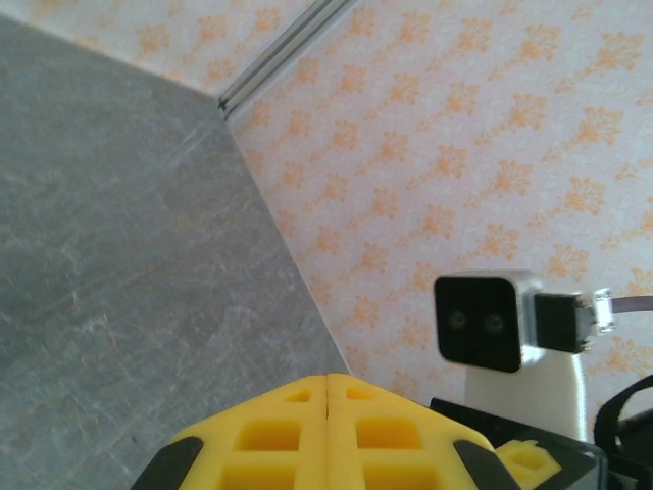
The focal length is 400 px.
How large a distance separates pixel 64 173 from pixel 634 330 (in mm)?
705

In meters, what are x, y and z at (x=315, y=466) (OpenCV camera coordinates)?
(-0.001, 0.031, 0.057)

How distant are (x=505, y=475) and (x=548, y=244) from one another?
0.59 m

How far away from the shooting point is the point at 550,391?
16.3 cm

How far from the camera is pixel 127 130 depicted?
50.5 centimetres

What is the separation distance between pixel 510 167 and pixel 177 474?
62.1 cm

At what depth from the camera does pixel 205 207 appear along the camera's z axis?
0.55 metres

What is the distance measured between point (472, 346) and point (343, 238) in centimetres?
53.7

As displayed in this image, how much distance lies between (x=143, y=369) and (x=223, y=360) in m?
0.10

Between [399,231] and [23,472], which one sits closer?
[23,472]

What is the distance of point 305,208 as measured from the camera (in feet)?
2.45

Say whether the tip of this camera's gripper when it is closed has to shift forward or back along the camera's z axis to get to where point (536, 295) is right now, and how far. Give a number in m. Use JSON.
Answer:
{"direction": "forward", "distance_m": 0.072}

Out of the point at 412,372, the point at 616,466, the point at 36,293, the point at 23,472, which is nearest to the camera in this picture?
the point at 616,466

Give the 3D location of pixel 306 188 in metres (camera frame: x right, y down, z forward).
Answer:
(-0.028, -0.106, 0.744)

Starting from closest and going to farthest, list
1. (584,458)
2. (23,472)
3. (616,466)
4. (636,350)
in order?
(584,458) < (616,466) < (23,472) < (636,350)

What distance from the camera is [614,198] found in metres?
0.52

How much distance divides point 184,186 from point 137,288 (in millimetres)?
186

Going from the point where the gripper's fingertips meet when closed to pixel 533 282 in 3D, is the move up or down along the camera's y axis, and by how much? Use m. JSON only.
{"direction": "up", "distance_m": 0.019}

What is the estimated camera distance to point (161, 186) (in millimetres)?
505

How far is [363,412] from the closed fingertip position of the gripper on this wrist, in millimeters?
23

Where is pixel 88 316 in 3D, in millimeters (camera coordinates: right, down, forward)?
(-204, 62, 348)

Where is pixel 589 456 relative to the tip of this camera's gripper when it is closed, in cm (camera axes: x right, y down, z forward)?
(8.6, 3.4, 3.7)

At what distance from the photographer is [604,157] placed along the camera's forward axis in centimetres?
52.8

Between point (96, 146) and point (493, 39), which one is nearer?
point (96, 146)

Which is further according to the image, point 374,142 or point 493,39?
point 374,142

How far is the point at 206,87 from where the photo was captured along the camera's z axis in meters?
0.73

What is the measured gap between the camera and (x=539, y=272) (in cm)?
57.1
